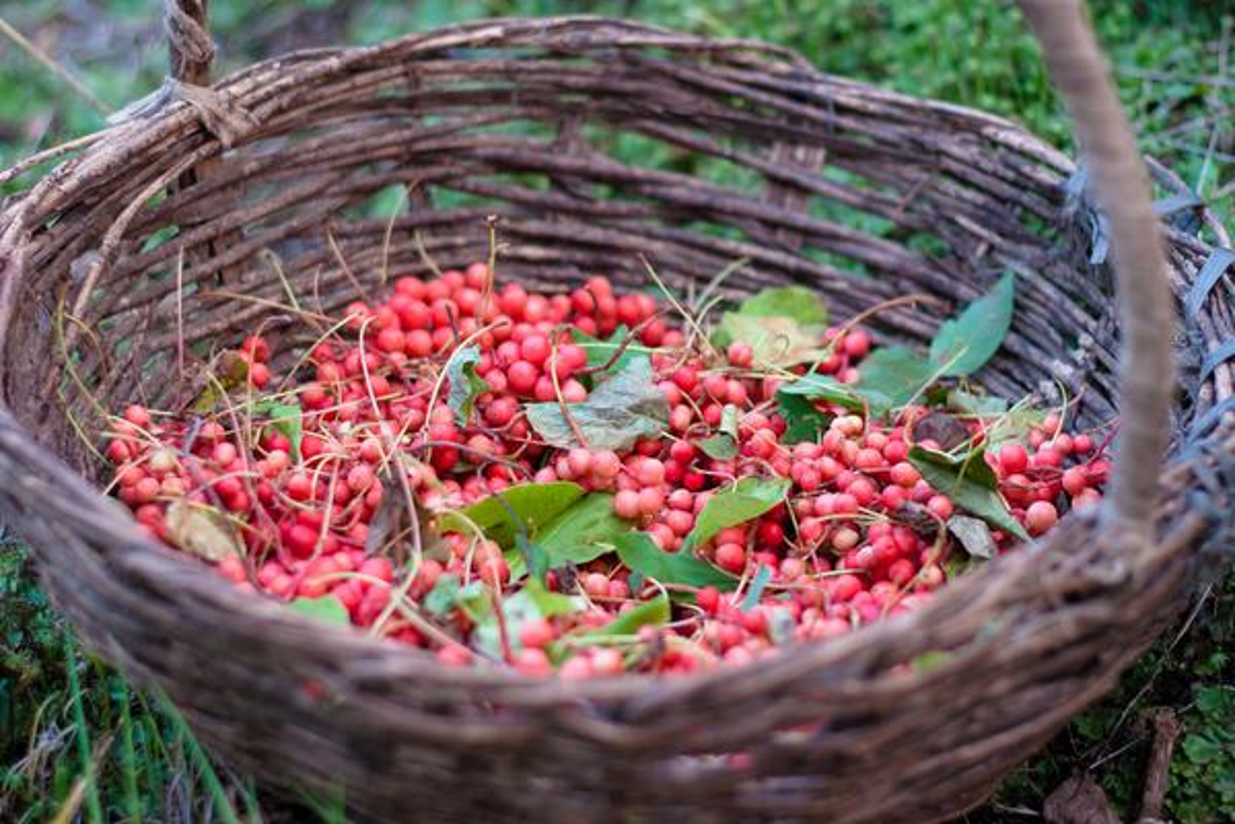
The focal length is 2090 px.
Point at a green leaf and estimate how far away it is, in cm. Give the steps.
Location: (513, 511)
Edge pixels: (441, 530), (583, 493)
Apparent size = sqrt((583 - 441)^2 + (530 - 493)^2) = 147 px
Real size ≈ 3.9 cm
Distance from the camera = focal length * real size / apparent size = 2090 * 3.9 / 147 = 55.4 cm
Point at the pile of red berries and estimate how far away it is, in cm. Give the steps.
Location: (470, 437)
Edge pixels: (108, 454), (1087, 503)
Apparent size = sqrt((1087 - 108)^2 + (503 - 454)^2) = 980 px
Real size ≈ 26.5 cm
Distance from the camera = focal length * real size / apparent size = 2090 * 26.5 / 980 = 56.5 cm
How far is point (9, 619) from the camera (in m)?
0.575
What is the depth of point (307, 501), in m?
0.560
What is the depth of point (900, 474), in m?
0.569
